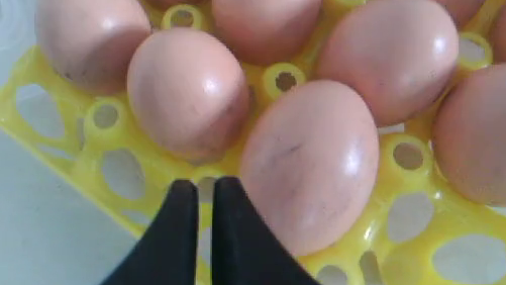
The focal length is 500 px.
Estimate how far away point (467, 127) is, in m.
0.156
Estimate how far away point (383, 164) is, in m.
0.165
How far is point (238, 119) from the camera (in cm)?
17.1
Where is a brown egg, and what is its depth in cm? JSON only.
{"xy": [309, 158], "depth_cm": 14.3}
